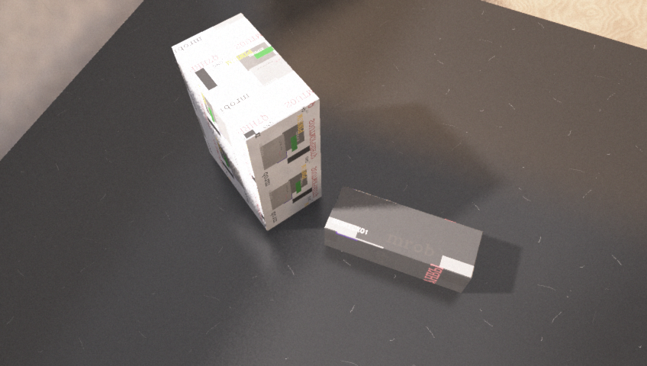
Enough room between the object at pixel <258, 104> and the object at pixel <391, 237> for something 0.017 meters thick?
Yes

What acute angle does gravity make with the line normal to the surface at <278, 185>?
90 deg

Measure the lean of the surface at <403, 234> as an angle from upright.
90 deg

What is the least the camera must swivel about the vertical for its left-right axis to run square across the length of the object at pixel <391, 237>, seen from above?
68 deg

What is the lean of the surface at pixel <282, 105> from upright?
90 deg

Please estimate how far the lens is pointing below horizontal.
61 deg

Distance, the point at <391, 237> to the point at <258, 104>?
0.185 meters

